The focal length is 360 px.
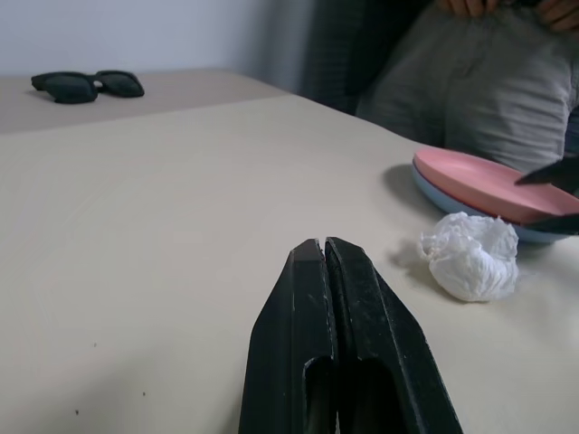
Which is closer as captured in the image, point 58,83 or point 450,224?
point 450,224

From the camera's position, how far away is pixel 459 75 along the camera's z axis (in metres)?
0.709

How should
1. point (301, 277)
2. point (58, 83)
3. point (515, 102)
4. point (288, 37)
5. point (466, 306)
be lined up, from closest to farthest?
point (301, 277)
point (466, 306)
point (58, 83)
point (515, 102)
point (288, 37)

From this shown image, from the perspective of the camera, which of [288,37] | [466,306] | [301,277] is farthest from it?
[288,37]

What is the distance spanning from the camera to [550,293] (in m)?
0.289

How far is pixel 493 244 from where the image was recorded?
0.263 m

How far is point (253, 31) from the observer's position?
83.5 cm

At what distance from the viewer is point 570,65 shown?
620 mm

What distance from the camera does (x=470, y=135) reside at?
0.707 m

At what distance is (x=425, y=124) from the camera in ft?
2.594

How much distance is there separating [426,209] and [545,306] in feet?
0.462

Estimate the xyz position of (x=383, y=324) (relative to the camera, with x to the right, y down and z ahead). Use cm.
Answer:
(1.6, 1.9, 6.3)

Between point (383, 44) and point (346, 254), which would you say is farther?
point (383, 44)

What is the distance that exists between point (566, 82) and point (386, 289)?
0.777m

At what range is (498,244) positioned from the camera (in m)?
0.263

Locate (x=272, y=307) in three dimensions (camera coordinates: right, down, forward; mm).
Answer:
(-3, 17, 68)

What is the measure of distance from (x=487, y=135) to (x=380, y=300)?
0.741 m

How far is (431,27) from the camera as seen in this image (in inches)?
29.76

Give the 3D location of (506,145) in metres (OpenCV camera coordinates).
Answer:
(0.413, -0.143, 0.673)

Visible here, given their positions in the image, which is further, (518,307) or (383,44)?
(383,44)

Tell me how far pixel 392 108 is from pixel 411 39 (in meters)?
0.159

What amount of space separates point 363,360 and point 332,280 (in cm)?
2.2

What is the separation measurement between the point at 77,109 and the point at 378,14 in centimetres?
68.1
